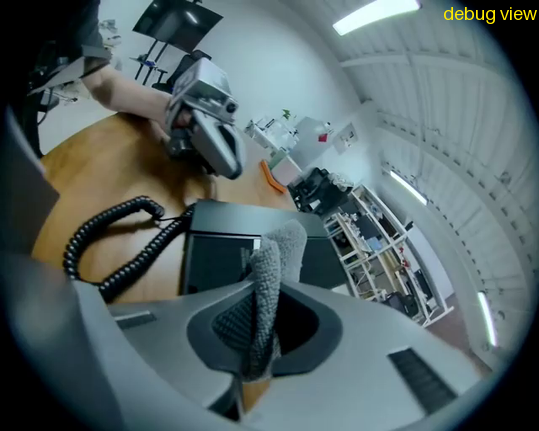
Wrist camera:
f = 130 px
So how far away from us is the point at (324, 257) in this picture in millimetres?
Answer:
151
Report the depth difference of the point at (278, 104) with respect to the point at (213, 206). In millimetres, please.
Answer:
1548
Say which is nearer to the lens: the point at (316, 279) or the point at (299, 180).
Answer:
point at (316, 279)
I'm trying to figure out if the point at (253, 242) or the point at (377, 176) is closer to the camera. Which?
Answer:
point at (253, 242)
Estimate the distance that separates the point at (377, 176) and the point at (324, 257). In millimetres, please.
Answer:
4155
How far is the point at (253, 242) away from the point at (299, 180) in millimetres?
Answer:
2598
